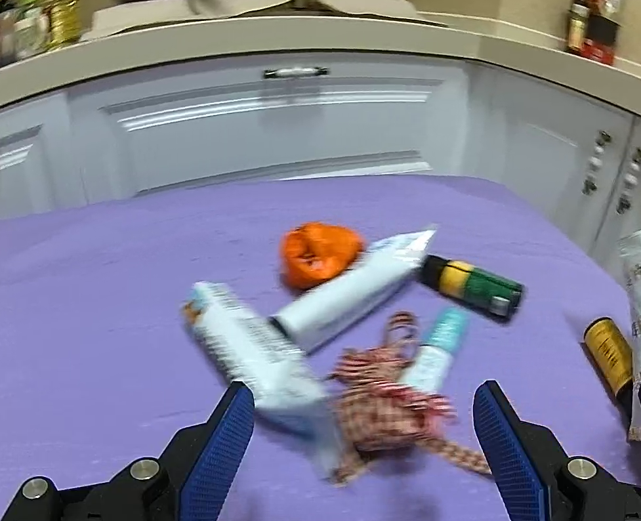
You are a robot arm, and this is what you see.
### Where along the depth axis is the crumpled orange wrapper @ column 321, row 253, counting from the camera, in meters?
0.252

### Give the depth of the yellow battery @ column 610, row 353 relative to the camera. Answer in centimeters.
18.9

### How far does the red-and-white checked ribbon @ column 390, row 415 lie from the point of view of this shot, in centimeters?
14.8

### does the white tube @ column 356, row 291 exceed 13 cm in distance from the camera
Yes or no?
yes

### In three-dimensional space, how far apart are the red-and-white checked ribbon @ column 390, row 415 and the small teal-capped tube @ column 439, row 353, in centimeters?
7.0

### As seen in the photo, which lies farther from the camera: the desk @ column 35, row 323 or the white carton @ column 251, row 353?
desk

